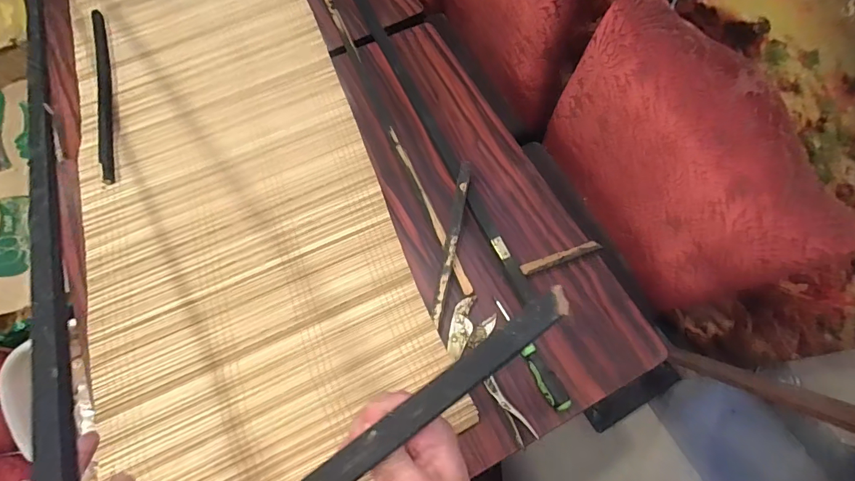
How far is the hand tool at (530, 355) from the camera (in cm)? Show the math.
Opposite edges: (499, 301), (565, 411)
Actual span parallel to the image plane ≈ 19.2 cm
Span in pixels = sqrt((565 - 499)^2 + (411 - 301)^2) = 128 px
Focal length ≈ 420 px
Depth = focal length * actual span / span in pixels = 420 * 19.2 / 128 = 63.0 cm
